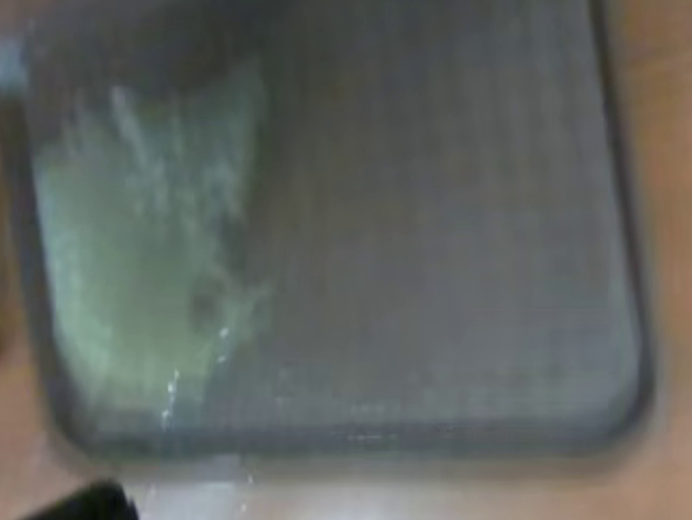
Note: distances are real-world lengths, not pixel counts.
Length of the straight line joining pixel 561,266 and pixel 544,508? 0.118 metres
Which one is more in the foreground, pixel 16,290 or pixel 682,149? Pixel 682,149
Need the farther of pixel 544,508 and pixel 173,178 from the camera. Pixel 173,178
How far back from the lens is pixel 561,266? 0.312 metres
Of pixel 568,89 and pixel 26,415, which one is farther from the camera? Pixel 26,415
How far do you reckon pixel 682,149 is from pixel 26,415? 0.483 metres
